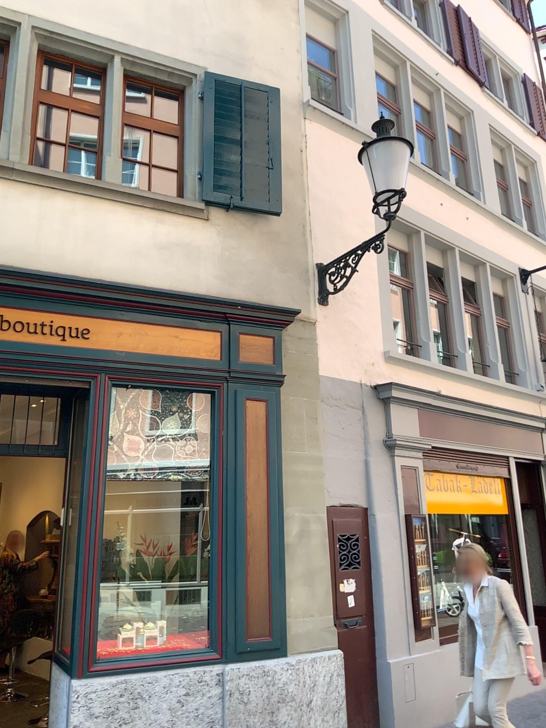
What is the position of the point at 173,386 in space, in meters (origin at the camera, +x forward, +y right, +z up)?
(4.90, -0.81, -0.20)

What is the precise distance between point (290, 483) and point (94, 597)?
170cm

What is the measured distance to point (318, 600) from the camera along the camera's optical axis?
16.1 ft

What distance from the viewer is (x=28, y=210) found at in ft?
15.4

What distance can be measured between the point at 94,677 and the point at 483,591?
281cm

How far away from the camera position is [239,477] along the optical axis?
15.8 feet

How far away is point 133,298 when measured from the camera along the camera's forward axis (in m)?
4.78

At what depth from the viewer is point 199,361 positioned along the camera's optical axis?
4.98 m

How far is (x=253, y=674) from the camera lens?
445cm

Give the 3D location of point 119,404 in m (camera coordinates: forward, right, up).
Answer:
(4.76, -1.21, -0.33)

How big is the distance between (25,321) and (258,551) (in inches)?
97.6

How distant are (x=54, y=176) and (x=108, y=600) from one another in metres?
3.33

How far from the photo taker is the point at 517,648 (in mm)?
4367

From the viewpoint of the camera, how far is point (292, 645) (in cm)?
466

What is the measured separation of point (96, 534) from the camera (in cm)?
434

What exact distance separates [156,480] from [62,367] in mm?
1155

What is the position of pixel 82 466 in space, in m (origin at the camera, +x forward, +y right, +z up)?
(4.45, -1.40, -0.76)
